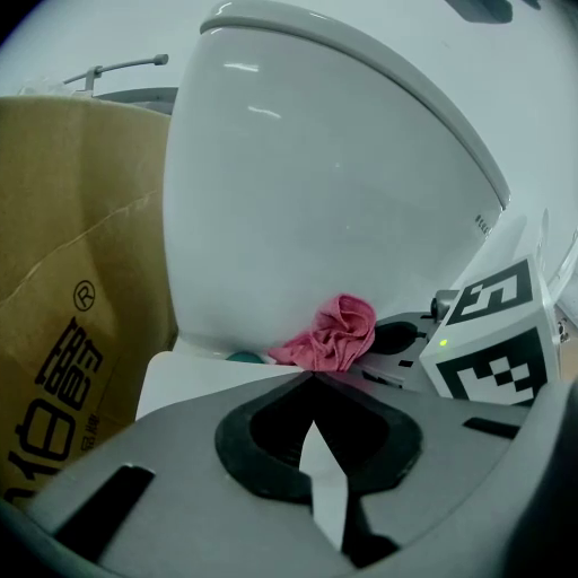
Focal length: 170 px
distance camera the pink cloth
(1) 0.606 m (2) 1.169 m (3) 0.314 m (4) 0.163 m
Answer: 4
Roughly how long would you say the pink cloth is?
(1) 0.094 m (2) 0.205 m (3) 0.445 m
Answer: 1
